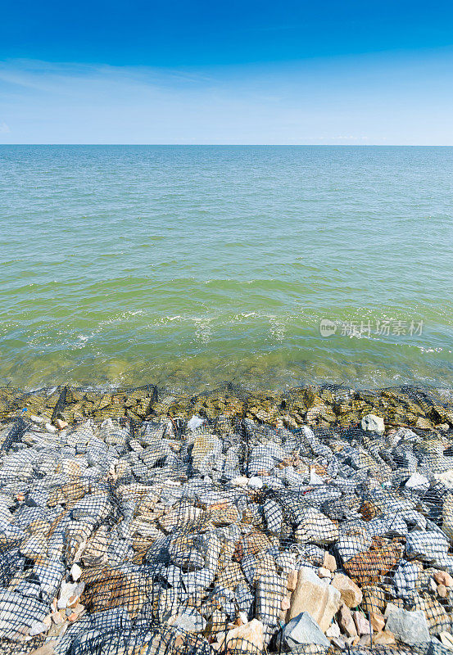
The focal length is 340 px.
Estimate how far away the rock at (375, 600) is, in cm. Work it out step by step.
Endpoints: (373, 585), (373, 613)
Physical size ~ 31.1 cm
Size in pixels = 613 - 585 = 28 px
Distance = focal length * physical size / size in pixels = 340 * 31.1 / 28 = 377.6 cm
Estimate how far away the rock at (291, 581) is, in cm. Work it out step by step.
Endpoints: (293, 569), (291, 591)
Physical size ~ 25.6 cm
Size in pixels = sqrt((293 - 291)**2 + (591 - 569)**2) = 22 px
Distance = focal length * physical size / size in pixels = 340 * 25.6 / 22 = 395.6 cm
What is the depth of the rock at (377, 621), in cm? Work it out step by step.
Endpoints: (375, 613), (375, 632)
Physical size ~ 20.1 cm
Size in pixels = 632 - 613 = 19 px
Distance = focal length * physical size / size in pixels = 340 * 20.1 / 19 = 359.7 cm
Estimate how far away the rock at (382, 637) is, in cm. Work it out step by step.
Endpoints: (372, 639), (394, 636)
Physical size ~ 22.1 cm
Size in pixels = sqrt((394 - 372)**2 + (639 - 636)**2) = 22 px
Distance = focal length * physical size / size in pixels = 340 * 22.1 / 22 = 341.5 cm
